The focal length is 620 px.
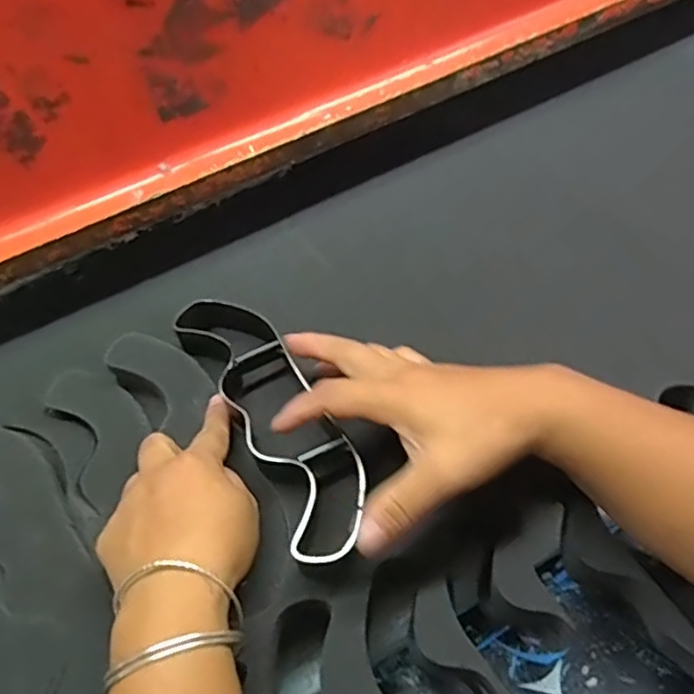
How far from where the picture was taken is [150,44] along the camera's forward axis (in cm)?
40.2

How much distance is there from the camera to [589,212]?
1.720 feet

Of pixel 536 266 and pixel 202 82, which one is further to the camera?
pixel 536 266

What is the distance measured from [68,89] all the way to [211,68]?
0.314 ft

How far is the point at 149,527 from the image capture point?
336 millimetres

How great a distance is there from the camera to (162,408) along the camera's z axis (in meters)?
0.439

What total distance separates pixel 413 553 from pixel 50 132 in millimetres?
353

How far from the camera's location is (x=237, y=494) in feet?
1.158

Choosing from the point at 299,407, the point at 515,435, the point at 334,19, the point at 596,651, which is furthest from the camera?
the point at 334,19

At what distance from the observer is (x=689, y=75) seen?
0.582m

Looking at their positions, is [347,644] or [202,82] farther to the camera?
[202,82]

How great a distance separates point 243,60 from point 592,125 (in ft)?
1.044

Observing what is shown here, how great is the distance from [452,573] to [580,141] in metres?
0.387

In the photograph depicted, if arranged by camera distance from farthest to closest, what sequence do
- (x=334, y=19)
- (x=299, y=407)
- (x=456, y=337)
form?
(x=456, y=337) → (x=334, y=19) → (x=299, y=407)

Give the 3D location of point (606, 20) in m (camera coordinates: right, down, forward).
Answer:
(0.228, -0.287, 0.546)

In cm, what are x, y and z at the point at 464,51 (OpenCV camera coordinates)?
(9.7, -24.5, 51.6)

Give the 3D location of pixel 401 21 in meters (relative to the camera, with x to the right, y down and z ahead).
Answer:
(0.042, -0.250, 0.478)

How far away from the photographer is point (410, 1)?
0.470 meters

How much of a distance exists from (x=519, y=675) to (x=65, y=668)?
0.277 m

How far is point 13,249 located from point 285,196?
27.1 centimetres

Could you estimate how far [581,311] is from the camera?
49.2cm

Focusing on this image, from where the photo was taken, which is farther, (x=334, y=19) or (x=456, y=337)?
(x=456, y=337)

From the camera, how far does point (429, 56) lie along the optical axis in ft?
1.671
